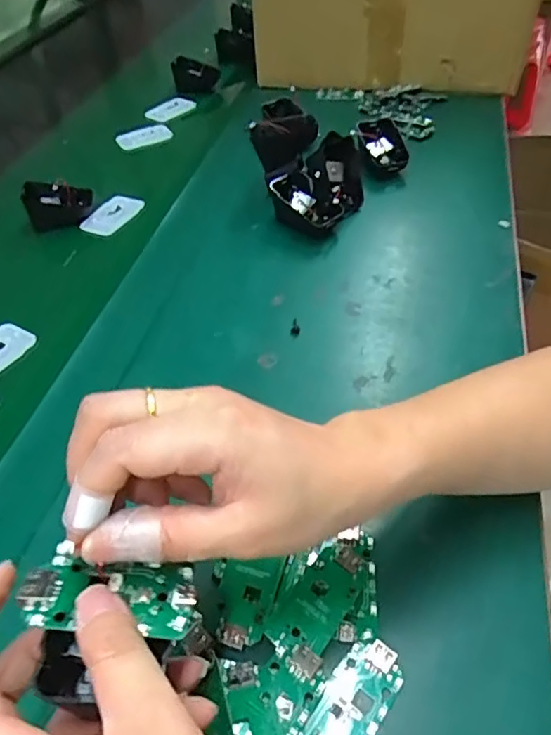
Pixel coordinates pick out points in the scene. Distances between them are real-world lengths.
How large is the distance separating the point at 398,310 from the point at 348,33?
0.501 metres

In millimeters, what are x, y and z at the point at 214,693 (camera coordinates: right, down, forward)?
(-29, 152, 256)

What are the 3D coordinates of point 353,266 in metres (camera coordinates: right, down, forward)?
(0.071, -0.092, 0.501)

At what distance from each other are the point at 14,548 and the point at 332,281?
0.320 meters

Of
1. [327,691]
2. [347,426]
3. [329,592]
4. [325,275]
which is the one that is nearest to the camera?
[347,426]

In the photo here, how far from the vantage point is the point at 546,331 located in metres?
0.871

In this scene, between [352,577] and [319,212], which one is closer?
[352,577]

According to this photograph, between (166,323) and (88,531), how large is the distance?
0.278 m

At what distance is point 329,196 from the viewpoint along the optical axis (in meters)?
0.535

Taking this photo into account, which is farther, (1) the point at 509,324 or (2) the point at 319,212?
(2) the point at 319,212

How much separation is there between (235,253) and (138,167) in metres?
1.106

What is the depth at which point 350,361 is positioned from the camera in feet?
1.402

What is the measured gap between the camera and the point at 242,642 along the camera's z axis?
0.923 ft

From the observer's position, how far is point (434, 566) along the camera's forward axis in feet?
1.051

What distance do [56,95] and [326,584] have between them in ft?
5.016

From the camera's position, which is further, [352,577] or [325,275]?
[325,275]

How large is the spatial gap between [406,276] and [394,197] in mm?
132

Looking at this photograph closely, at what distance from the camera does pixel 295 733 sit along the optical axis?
0.254 meters

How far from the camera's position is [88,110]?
1.380 metres

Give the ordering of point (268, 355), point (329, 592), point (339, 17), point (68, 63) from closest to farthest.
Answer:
1. point (329, 592)
2. point (268, 355)
3. point (339, 17)
4. point (68, 63)

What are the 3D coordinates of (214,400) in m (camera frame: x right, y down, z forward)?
(-0.023, 0.012, 0.204)

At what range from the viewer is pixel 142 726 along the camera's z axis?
16.1cm

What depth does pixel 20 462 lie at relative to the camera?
375mm
